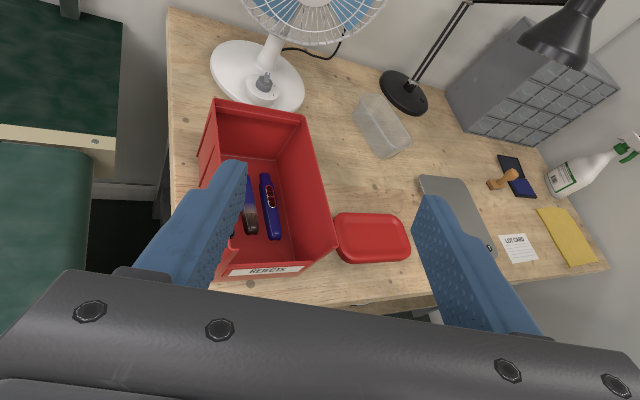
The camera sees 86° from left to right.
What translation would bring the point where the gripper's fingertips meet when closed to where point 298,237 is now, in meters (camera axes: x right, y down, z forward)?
(-0.040, 0.061, 0.404)

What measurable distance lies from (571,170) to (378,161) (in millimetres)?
733

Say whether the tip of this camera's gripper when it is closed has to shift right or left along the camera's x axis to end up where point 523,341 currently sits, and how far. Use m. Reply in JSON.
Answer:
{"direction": "right", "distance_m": 0.034}

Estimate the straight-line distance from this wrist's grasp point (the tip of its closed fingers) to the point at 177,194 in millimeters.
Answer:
437

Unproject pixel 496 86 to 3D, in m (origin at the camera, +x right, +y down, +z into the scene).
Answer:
(0.507, -0.326, 0.995)

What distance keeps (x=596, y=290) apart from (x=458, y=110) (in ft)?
2.48

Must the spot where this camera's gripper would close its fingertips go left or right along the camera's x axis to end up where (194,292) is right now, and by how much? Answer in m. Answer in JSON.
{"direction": "left", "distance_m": 0.029}

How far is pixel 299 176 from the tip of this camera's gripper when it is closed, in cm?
41.7

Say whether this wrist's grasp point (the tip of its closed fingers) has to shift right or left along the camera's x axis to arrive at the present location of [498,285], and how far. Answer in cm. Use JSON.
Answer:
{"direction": "right", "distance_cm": 4.7}

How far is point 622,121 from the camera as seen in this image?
3.644 feet

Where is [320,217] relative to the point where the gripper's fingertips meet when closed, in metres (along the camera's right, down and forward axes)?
(-0.005, 0.026, 0.351)

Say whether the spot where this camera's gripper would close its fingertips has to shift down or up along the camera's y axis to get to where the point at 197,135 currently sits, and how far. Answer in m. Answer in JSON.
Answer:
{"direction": "up", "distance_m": 0.111}

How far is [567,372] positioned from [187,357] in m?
0.07

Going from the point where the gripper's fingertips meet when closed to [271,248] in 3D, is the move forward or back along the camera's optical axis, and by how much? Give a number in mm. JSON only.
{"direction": "forward", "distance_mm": 400}

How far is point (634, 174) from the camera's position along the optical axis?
107.9cm

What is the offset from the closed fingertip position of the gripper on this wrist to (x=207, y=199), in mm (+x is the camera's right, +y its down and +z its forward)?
(-42, 1, -40)

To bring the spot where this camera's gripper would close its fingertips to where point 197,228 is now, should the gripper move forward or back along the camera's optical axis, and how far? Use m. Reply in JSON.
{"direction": "back", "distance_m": 0.054}

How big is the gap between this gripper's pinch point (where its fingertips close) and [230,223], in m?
0.05

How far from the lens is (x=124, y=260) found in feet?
3.95

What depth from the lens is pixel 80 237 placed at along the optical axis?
514mm
